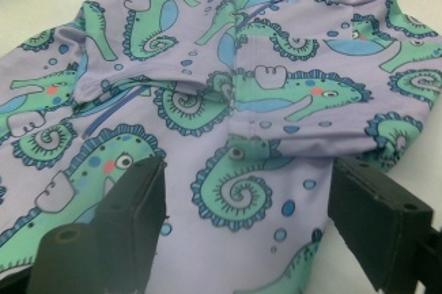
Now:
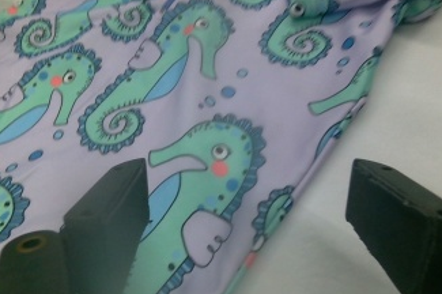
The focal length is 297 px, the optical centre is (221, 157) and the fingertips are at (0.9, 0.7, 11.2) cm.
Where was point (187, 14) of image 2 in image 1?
[110, 145]
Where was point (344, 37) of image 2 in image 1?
[285, 196]
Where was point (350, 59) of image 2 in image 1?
[288, 233]
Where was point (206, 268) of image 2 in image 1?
out of view
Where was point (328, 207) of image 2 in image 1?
out of view
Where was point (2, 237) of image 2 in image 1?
out of view
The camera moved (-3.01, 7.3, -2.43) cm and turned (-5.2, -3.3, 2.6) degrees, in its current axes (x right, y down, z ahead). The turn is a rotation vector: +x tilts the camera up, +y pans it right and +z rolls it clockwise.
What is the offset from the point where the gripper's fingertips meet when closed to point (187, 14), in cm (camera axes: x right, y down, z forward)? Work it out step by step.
Same point in image 1: (110, 145)
Lens distortion: small
With the camera's turn undone = (110, 145) rotated by (5.2, 3.3, -2.6) degrees = (127, 123)
Disparity in y = 123 - 14 = 109 px
Pixels from centre = 123 - 157 = -34 px
Depth = (focal length * move down - pixels from centre * move ahead) / disparity = (297 * 7.3 - (-34) * (-2.43)) / 109 = (2168.1 - 82.62) / 109 = 2085.48 / 109 = 19.1 cm
Right of the camera = (x - centre x) * depth / focal length = (187 - 221) * 19.1 / 297 = -2.2 cm
Down from the camera = (y - centre y) * depth / focal length = (14 - 157) * 19.1 / 297 = -9.2 cm
From the fingertips = (right, down, depth) - fingertips = (-2.2, -9.2, 19.1) - (0.9, 0.7, 11.2) = (-3.1, -9.9, 7.9) cm
Between the fingers? no
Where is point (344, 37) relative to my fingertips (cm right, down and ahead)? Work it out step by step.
Same point in image 1: (285, 196)
Lens distortion: small
With the camera's turn undone = (285, 196) rotated by (5.2, 3.3, -2.6) degrees = (304, 166)
Disparity in y = 166 - 37 = 129 px
Pixels from centre = 166 - 157 = 9 px
Depth = (focal length * move down - pixels from centre * move ahead) / disparity = (297 * 7.3 - 9 * (-2.43)) / 129 = (2168.1 - (-21.87)) / 129 = 2189.97 / 129 = 17.0 cm
Right of the camera = (x - centre x) * depth / focal length = (344 - 221) * 17.0 / 297 = 7.0 cm
Down from the camera = (y - centre y) * depth / focal length = (37 - 157) * 17.0 / 297 = -6.9 cm
From the fingertips = (right, down, depth) - fingertips = (7.0, -6.9, 17.0) - (0.9, 0.7, 11.2) = (6.1, -7.6, 5.8) cm
Between the fingers? no
